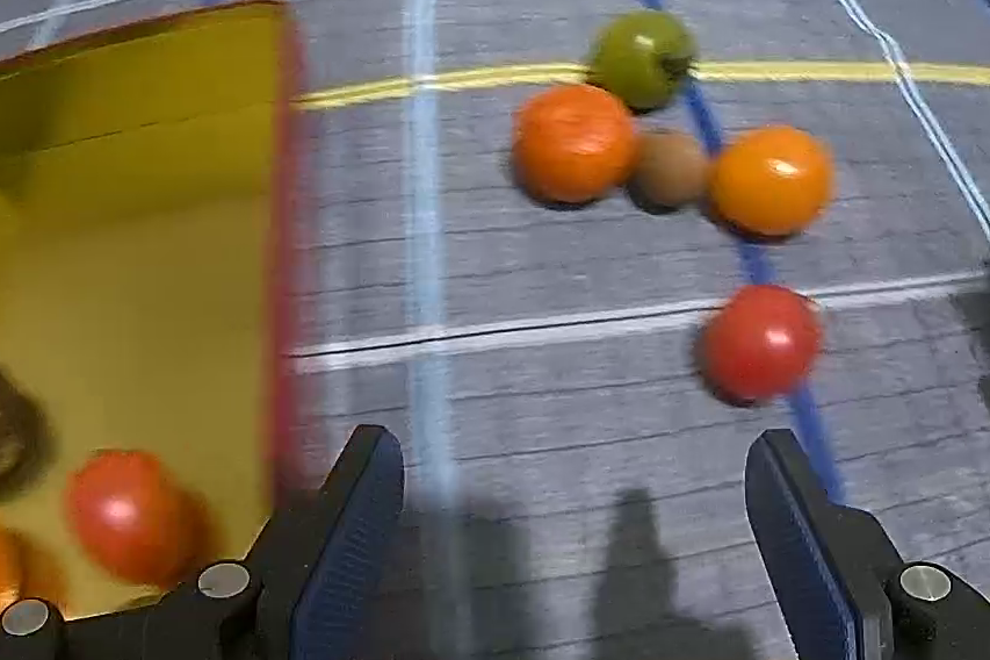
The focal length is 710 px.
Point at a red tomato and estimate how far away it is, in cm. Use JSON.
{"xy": [757, 350], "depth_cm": 17.7}
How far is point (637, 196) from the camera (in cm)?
23.5
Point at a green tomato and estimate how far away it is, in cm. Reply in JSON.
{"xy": [641, 56], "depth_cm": 23.8}
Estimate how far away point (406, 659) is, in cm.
14.7
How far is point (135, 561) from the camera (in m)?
0.136
